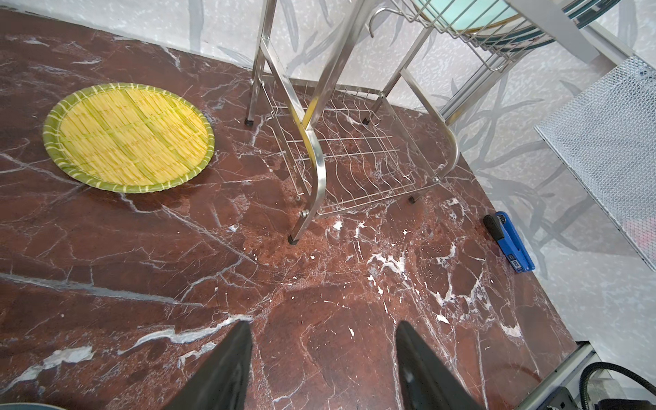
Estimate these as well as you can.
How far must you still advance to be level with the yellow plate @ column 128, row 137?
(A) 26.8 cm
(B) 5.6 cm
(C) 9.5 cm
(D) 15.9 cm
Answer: A
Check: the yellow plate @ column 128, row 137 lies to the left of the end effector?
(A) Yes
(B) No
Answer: A
